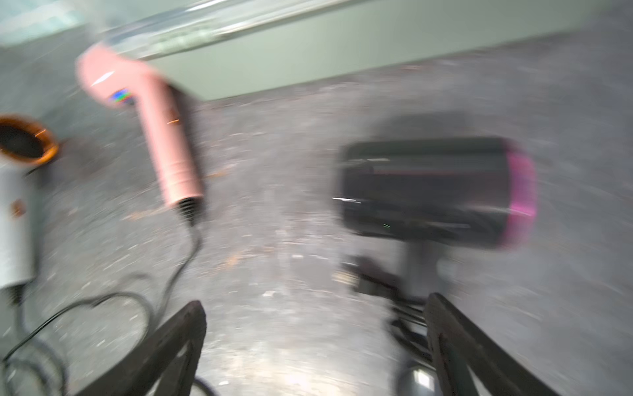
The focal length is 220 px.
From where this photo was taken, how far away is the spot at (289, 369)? about 8.3 in
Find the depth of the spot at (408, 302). about 6.6 in
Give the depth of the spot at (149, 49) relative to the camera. about 7.2 in
